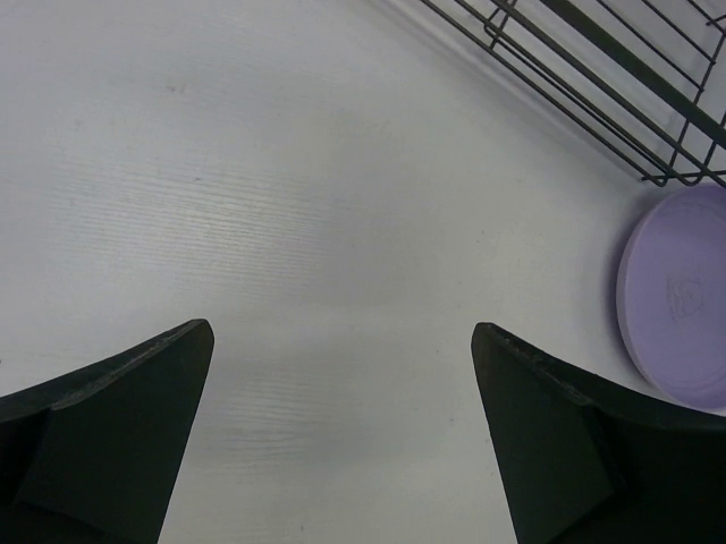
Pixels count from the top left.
Question: how far away is point x=591, y=462 from the camera in this shot
Answer: The depth of point x=591, y=462 is 7.5cm.

Question: distance camera point x=440, y=240
Answer: Point x=440, y=240 is at a depth of 33.1cm.

Question: Can you tell me which is farther away, point x=710, y=218 or point x=101, y=121?
Answer: In terms of distance to the camera, between point x=710, y=218 and point x=101, y=121 the larger belongs to point x=710, y=218.

Question: Need the camera-distance difference: point x=446, y=500 minus point x=201, y=343.
Answer: Compared with point x=201, y=343, point x=446, y=500 is farther from the lens by 19.0cm.

Question: Point x=385, y=417 is less than 13cm from camera, true? Yes or no?
Answer: No

Question: Measure how far point x=101, y=121 and point x=710, y=218 are from each other.
Answer: Straight-line distance, point x=101, y=121 to point x=710, y=218: 50.0cm.

